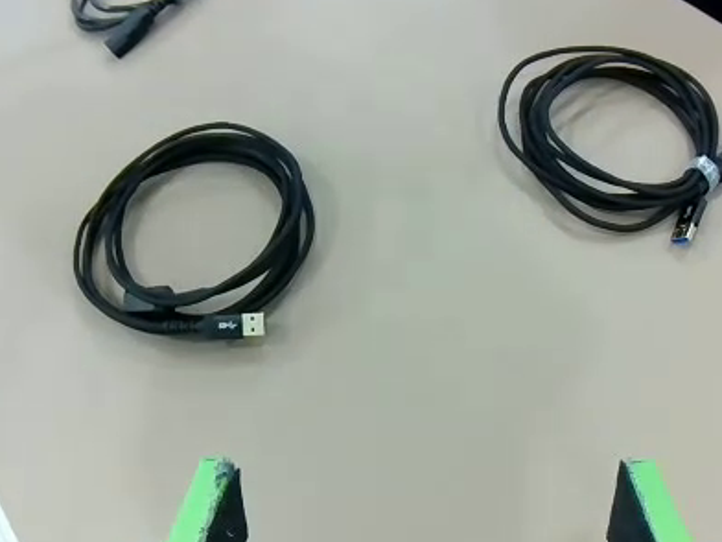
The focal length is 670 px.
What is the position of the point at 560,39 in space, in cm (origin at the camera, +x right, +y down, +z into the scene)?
(14.3, -17.0, 45.0)

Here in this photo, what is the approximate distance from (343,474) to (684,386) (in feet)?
0.60

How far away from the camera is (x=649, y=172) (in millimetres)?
383

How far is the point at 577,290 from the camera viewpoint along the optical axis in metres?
0.35

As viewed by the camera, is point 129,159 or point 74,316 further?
point 129,159

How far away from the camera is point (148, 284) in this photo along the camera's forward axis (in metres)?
0.40

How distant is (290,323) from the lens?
1.221ft

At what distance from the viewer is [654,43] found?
43.6 centimetres

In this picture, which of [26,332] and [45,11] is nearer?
[26,332]

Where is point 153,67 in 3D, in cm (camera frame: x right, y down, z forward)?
(-17.0, -16.6, 50.9)

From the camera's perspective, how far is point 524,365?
337 mm

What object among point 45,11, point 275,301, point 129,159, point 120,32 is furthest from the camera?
point 45,11

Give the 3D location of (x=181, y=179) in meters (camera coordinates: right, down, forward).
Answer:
(-0.123, -0.063, 0.441)

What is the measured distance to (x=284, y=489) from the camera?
1.069 ft

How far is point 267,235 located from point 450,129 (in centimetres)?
13.5

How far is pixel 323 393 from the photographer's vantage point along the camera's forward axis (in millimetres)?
348

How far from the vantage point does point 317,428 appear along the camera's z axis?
0.34 meters

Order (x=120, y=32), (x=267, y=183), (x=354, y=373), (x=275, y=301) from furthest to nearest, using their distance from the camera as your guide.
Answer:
1. (x=120, y=32)
2. (x=267, y=183)
3. (x=275, y=301)
4. (x=354, y=373)

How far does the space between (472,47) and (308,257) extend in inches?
7.90

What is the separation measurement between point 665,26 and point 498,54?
0.442 ft

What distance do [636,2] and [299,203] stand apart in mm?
311

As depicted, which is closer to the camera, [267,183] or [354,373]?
[354,373]

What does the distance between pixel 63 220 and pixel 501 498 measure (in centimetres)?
34.7
